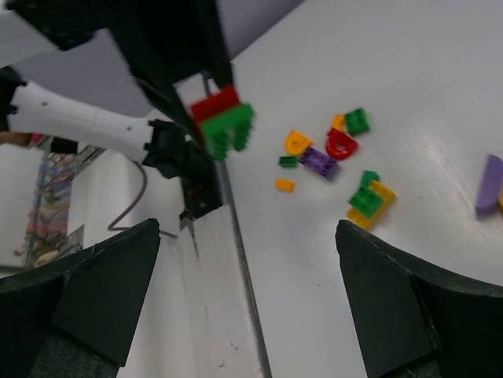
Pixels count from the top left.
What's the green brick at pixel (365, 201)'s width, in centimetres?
3.4 cm
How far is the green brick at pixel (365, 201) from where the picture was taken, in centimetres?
39.8 cm
